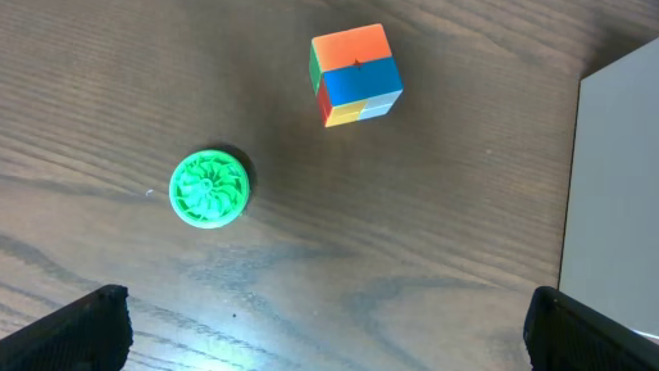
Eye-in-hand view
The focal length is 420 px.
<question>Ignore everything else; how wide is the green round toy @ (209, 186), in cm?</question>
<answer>Around 5.1 centimeters, I'd say.</answer>
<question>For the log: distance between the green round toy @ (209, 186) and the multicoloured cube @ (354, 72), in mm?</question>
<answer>Close to 120 millimeters.</answer>
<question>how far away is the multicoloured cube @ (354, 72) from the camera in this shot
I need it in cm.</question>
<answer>That's 27.0 centimeters.</answer>
